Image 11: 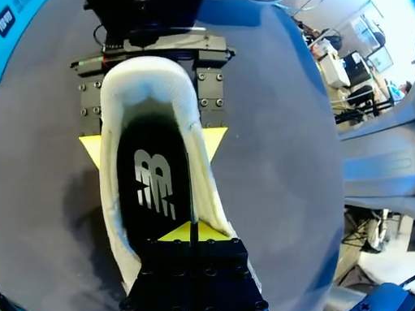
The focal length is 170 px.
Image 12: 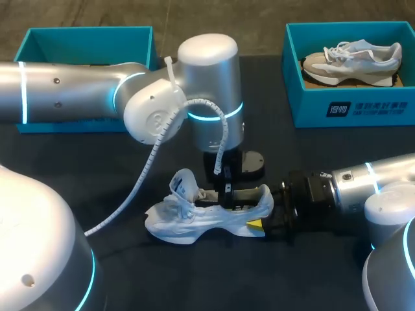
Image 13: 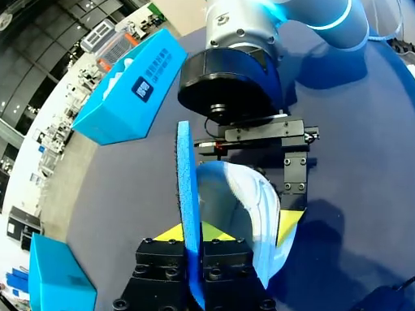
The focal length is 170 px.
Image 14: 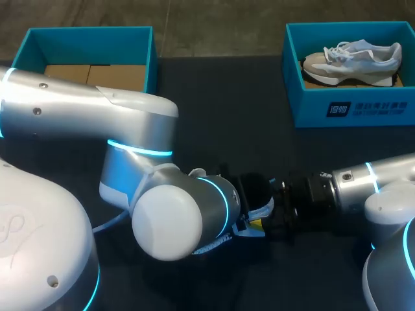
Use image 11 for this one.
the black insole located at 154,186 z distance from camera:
12.3 centimetres
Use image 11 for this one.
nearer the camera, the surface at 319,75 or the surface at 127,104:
the surface at 127,104
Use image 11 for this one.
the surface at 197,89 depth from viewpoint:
12.1 centimetres
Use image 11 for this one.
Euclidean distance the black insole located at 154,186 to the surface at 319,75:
39.7 centimetres
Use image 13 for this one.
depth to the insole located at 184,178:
9.0 centimetres
